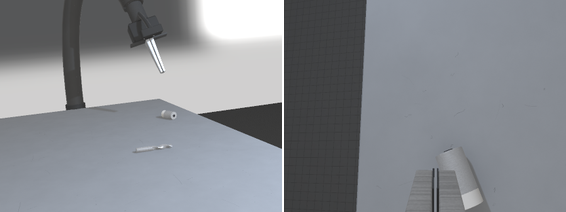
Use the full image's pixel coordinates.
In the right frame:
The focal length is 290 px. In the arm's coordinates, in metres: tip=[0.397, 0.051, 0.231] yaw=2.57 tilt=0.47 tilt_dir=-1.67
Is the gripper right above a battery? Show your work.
Battery: pixel (463, 174)
Where the gripper would land: (474, 166)
Gap right in the picture ~ -0.006 m
Gap up in the picture ~ -0.007 m
Picture right, in the arm's axes = (cos(yaw), sin(yaw)) = (cos(2.57), sin(2.57)) = (-0.841, 0.541)
Picture up, in the arm's axes = (-sin(yaw), cos(yaw)) = (-0.541, -0.841)
Move = gap right * picture right + gap up * picture up = -0.006 * (-0.841, 0.541) + (-0.007) * (-0.541, -0.841) = (0.009, 0.003) m
Target = tip + move = (0.397, 0.051) + (0.009, 0.003) = (0.406, 0.054) m
Distance to move = sqrt(0.009**2 + 0.003**2) = 0.009 m
Lined up (within 0.02 m)? 0.009 < 0.02, so yes
